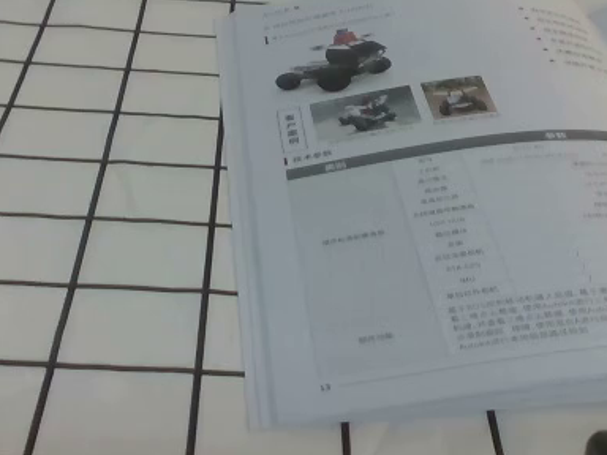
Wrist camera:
**Question:** From this vantage point, how far off is the book at <493, 184>? Reply in plain English.
**Answer:** The z-distance from the camera to the book at <493, 184> is 381 millimeters.

**Question:** The white cloth at <21, 277> is it farther from camera than pixel <223, 109>?
**Answer:** No

**Question:** Is pixel <459, 289> out past 100 millimeters from the camera?
**Answer:** Yes

**Question:** nearer the camera? pixel <286, 294> or pixel <552, 155>
Reply in plain English.
**Answer:** Weighing pixel <286, 294> against pixel <552, 155> for camera distance, the nearer is pixel <286, 294>.

**Question:** What's the range from the camera to pixel <598, 250>? Reply in plain English.
**Answer:** The distance between the lens and pixel <598, 250> is 351 millimeters.

**Question:** How much distance separates the camera from pixel <329, 49>? Reply in plain English.
**Answer:** Pixel <329, 49> sits 473 millimeters from the camera.

**Question:** In this picture, how far from the camera is pixel <258, 330>? Reply in plain English.
**Answer:** The camera depth at pixel <258, 330> is 327 millimeters.

**Question:** If you stretched a string from the book at <493, 184> straight to pixel <598, 250>, how long would it be? Reply in plain English.
**Answer:** The real-world distance between the book at <493, 184> and pixel <598, 250> is approximately 51 millimeters.

